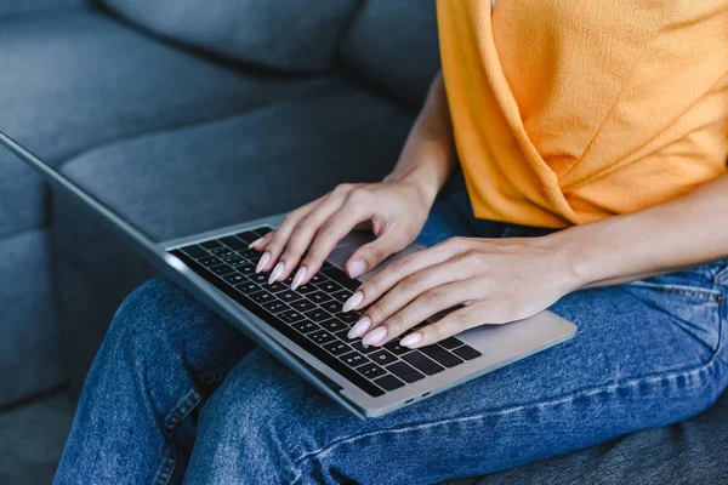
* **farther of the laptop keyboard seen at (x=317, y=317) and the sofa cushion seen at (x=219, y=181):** sofa cushion
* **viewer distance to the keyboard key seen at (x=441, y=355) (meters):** 1.11
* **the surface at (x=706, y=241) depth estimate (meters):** 1.22
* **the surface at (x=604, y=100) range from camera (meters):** 1.25
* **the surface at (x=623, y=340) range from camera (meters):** 1.24
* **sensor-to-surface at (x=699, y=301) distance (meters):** 1.28
